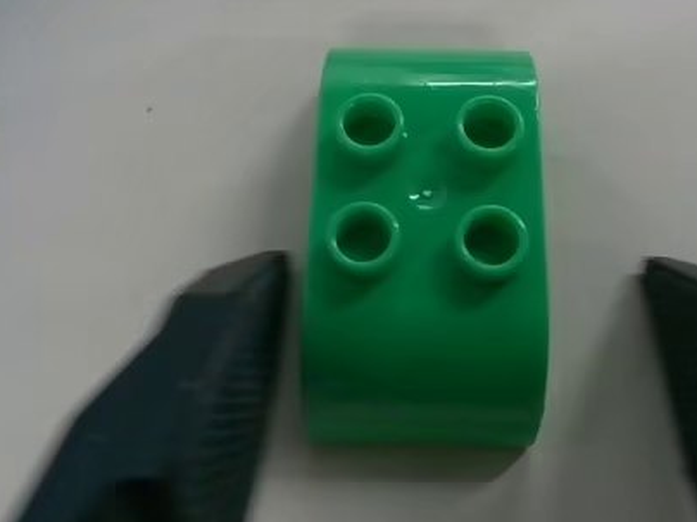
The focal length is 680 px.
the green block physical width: 1.2 in
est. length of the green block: 2.1 in
